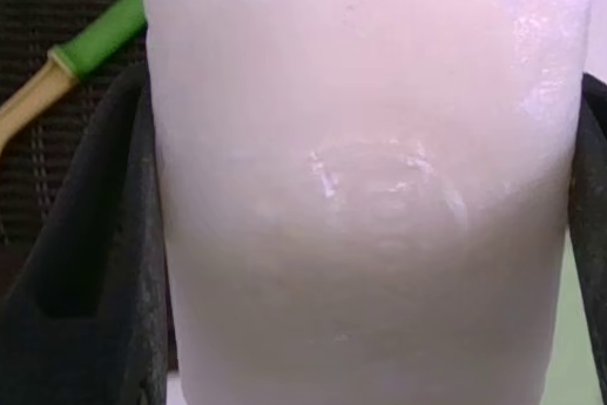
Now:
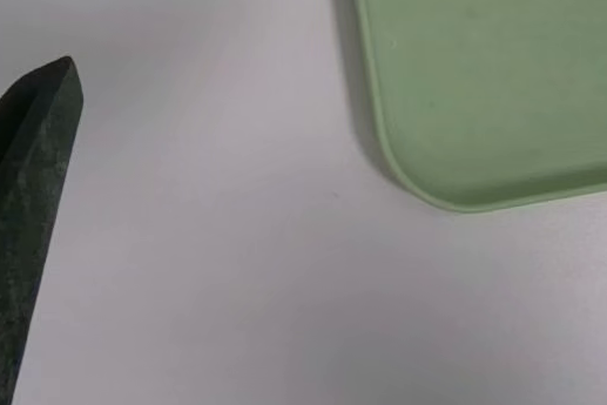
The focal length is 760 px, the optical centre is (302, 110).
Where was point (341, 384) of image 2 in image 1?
out of view
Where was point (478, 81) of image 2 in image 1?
out of view
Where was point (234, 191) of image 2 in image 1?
out of view
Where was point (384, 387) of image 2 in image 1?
out of view
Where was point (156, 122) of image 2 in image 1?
out of view
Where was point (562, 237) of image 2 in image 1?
out of view
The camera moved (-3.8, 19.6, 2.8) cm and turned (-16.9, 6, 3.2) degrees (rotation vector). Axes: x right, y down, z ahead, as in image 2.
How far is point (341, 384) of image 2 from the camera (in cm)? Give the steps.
In image 1: out of view, so can't triangulate
Estimated depth: about 28.2 cm
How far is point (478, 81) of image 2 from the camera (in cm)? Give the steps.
In image 1: out of view, so can't triangulate
Estimated depth: about 28.1 cm
